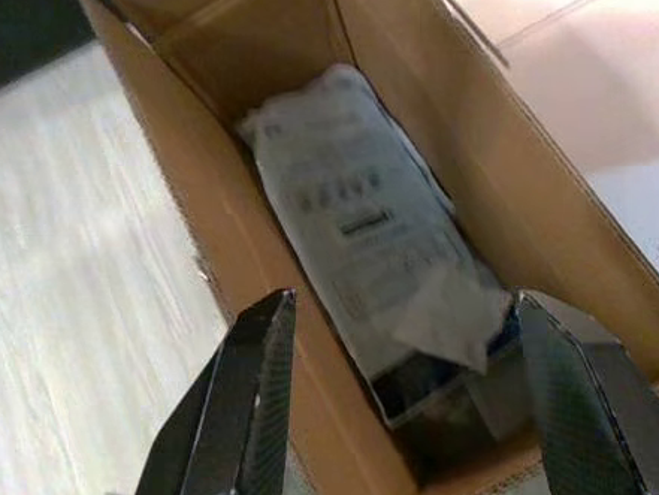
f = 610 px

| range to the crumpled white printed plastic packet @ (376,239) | 24 in |
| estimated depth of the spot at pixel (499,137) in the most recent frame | 14 in |
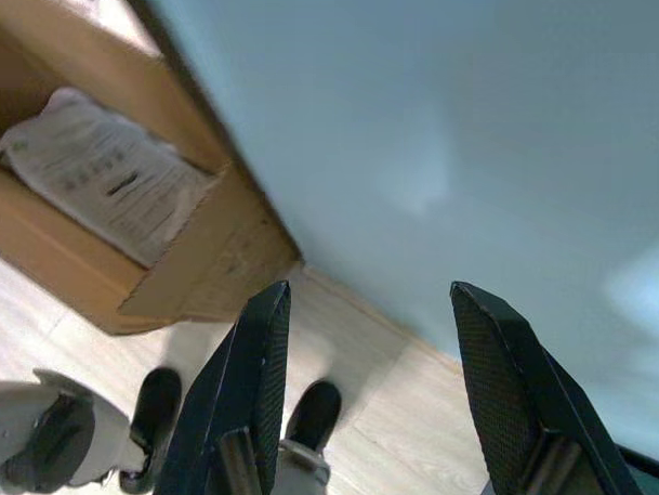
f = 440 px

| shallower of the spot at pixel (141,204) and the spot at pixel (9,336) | the spot at pixel (141,204) |
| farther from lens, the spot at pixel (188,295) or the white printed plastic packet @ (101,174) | the white printed plastic packet @ (101,174) |
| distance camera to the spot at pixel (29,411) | 13 in |
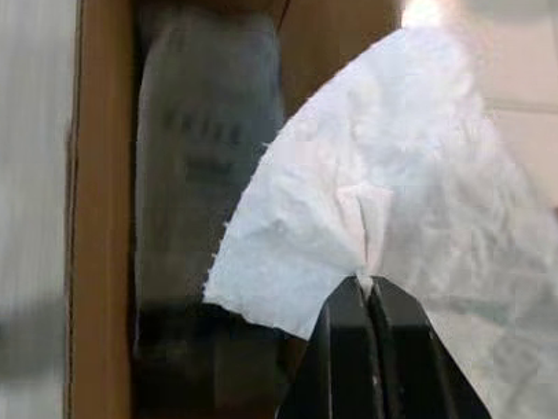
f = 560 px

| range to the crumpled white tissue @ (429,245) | 5 in |
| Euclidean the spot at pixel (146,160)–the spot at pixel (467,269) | 19 in |
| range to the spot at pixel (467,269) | 5 in |
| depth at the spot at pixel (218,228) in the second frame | 17 in |
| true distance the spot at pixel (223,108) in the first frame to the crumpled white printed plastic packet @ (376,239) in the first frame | 8 in |
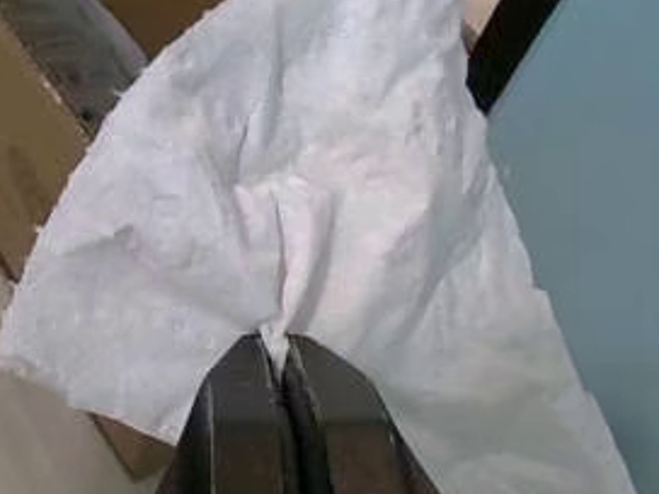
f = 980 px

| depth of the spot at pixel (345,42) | 5 in |
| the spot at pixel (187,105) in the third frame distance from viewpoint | 23 in |
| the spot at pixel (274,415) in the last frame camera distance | 4 in |
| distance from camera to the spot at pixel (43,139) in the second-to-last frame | 28 in |
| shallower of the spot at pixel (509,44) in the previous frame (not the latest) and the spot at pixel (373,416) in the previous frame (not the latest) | the spot at pixel (373,416) in the previous frame (not the latest) |
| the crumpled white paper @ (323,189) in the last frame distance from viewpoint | 5 in |
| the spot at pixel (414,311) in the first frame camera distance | 23 in |
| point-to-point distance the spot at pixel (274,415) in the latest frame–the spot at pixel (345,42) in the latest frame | 2 in |
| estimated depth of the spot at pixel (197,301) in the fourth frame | 5 in |
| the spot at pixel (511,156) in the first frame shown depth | 14 in |
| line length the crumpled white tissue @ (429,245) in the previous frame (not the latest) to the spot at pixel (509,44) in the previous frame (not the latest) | 35 in |
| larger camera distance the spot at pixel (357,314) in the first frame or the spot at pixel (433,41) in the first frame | the spot at pixel (357,314) in the first frame |
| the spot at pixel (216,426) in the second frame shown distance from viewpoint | 3 in |
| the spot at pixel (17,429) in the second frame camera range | 12 in |
